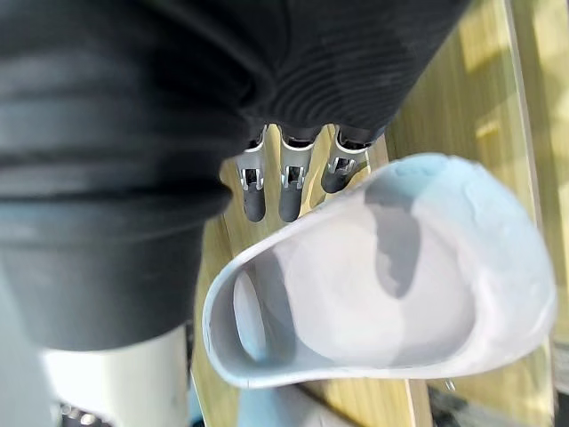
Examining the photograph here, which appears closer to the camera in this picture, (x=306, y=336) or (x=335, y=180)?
(x=335, y=180)

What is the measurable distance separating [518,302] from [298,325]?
11.5 centimetres

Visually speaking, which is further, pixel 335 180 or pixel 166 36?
pixel 335 180

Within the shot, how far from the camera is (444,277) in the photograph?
11.8cm

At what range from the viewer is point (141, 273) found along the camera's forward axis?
4.9cm

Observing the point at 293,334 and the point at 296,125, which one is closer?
the point at 296,125

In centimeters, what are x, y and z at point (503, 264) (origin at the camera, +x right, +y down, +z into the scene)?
(8.5, 1.5, 10.0)

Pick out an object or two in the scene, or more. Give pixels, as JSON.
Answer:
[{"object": "slipper", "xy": [401, 293]}]

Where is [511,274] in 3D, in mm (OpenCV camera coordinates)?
(88, 19, 99)

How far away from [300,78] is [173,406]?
8.0 cm

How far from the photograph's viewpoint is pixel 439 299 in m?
0.122

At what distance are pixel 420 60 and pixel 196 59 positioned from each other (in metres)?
0.052

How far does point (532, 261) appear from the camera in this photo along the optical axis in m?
0.098

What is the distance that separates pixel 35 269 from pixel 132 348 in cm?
2.2

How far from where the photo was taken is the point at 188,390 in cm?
6.9

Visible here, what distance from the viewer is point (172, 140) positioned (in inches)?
1.74

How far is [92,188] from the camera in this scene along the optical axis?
41 millimetres

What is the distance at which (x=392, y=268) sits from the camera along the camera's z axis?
0.134m
